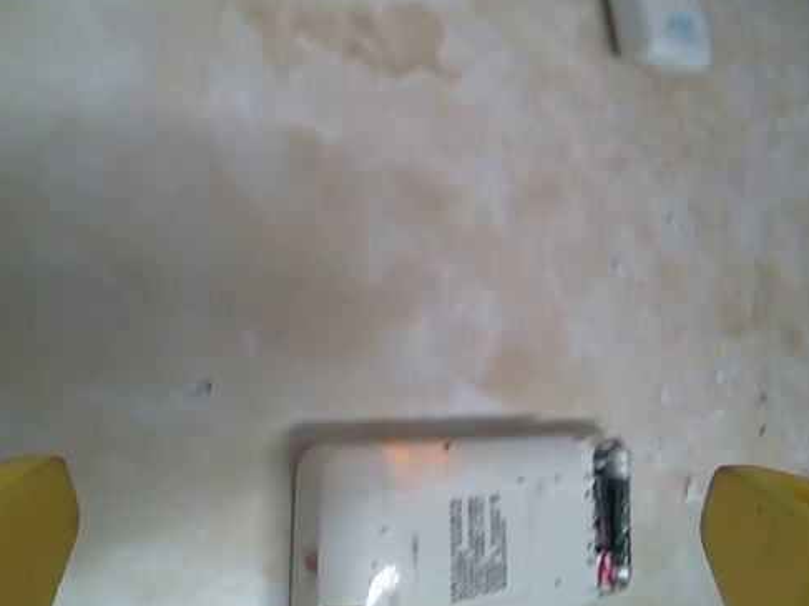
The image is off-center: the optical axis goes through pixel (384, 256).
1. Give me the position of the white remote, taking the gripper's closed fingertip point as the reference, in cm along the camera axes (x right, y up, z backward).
(1.0, -4.1, -7.1)
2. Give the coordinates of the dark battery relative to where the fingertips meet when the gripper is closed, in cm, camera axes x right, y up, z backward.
(7.6, -5.1, -12.2)
